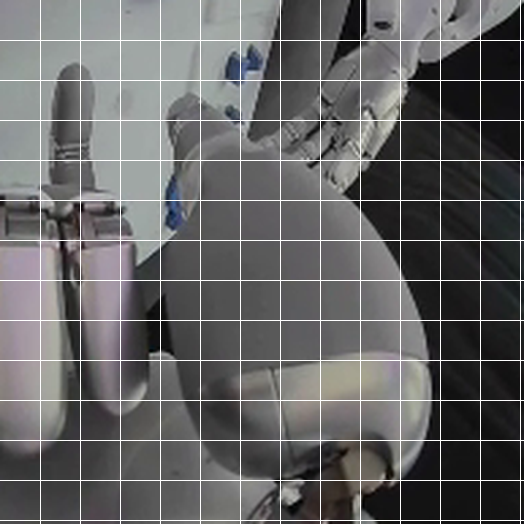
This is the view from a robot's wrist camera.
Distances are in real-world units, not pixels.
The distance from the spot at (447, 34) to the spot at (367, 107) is 5.5 inches.
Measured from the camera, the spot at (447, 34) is 14.8 inches away.
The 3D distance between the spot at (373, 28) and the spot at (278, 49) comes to 5.4 inches.
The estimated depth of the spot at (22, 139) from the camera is 6.6 inches.
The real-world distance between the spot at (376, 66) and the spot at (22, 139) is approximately 13.4 inches.
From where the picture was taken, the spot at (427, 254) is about 61.4 inches away.
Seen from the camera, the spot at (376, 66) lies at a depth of 14.3 inches.
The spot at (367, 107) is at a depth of 14.0 inches.
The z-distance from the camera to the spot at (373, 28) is 14.3 inches.
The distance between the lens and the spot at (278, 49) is 17.7 inches.
